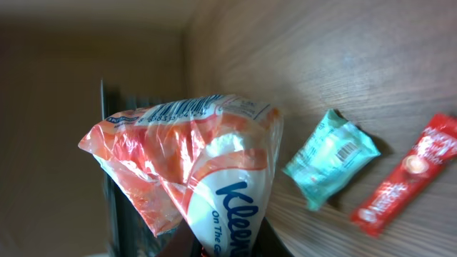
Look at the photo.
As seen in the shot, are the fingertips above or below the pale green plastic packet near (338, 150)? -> below
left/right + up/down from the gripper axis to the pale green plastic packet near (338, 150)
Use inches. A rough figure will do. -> right: 5in / down: 3in
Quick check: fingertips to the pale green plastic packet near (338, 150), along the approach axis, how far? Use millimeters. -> 168mm
